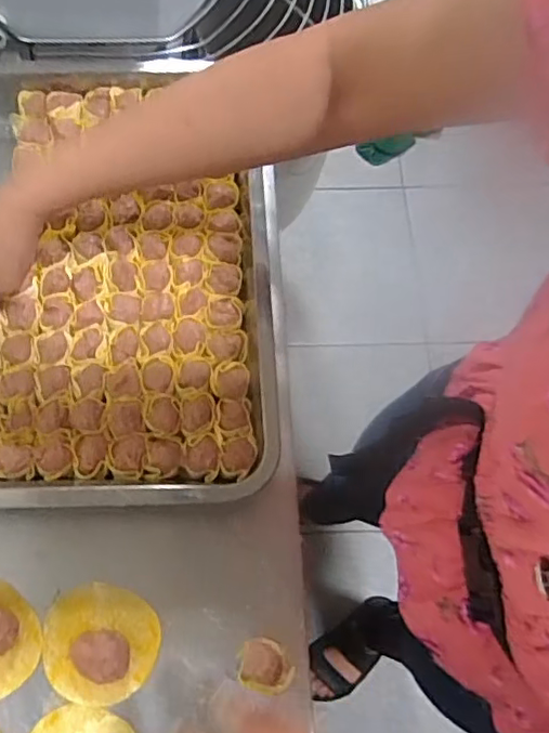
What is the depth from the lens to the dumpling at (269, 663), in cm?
44.0
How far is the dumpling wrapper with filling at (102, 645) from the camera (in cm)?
45.3
